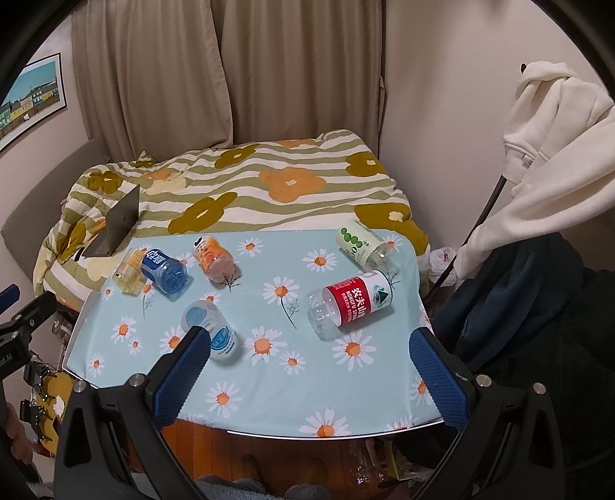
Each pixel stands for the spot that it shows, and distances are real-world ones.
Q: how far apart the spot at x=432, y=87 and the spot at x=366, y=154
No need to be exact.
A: 52 centimeters.
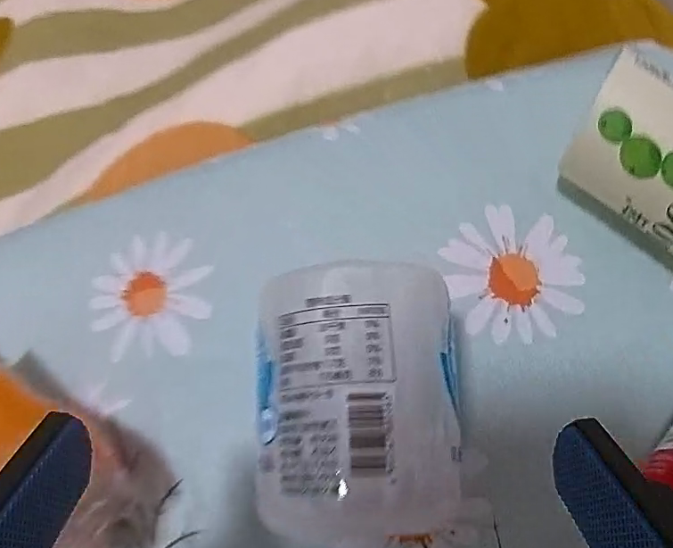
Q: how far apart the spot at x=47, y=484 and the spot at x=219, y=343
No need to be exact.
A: 12 centimeters.
